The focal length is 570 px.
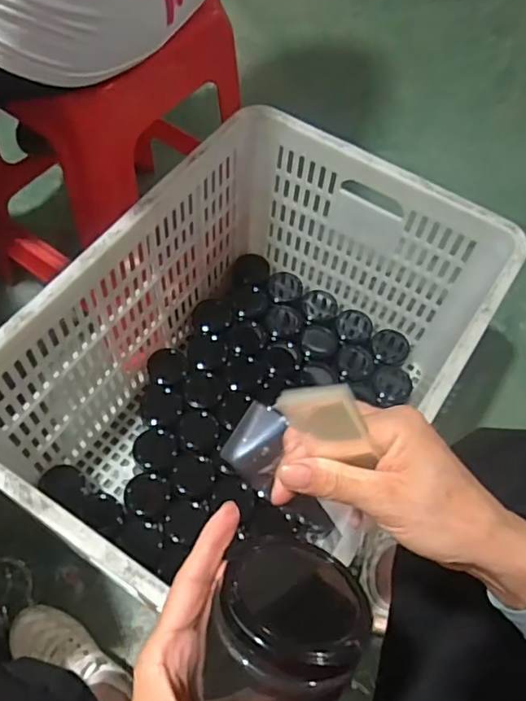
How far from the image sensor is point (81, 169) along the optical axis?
682mm

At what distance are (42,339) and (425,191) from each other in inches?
19.91

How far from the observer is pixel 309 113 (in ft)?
4.542

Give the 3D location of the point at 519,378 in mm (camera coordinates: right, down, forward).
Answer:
(455, 50, 1014)

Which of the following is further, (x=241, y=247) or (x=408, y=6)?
(x=408, y=6)

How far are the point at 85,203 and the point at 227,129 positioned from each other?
0.703 feet

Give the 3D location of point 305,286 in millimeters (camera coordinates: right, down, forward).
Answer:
(75, -112, 1005)

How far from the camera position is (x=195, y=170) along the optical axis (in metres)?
0.743

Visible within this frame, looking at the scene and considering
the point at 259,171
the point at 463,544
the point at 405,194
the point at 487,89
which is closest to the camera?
the point at 463,544

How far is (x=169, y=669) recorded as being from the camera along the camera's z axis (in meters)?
0.255

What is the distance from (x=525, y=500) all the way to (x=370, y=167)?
477 millimetres

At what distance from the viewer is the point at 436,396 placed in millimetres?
585

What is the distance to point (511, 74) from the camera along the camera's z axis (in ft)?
4.416

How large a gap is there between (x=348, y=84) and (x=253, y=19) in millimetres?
272

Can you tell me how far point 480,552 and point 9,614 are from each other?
0.704 metres

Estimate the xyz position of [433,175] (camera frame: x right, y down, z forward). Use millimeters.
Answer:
(377, -386, 1287)

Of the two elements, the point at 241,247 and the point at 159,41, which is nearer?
the point at 159,41

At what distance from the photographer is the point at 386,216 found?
0.799 m

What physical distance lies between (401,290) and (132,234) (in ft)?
1.401

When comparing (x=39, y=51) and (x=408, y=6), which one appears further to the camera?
(x=408, y=6)

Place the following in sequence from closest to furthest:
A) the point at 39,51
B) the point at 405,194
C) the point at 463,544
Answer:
the point at 463,544
the point at 39,51
the point at 405,194

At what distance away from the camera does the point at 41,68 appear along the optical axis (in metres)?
0.563

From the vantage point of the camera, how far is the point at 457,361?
0.614 metres
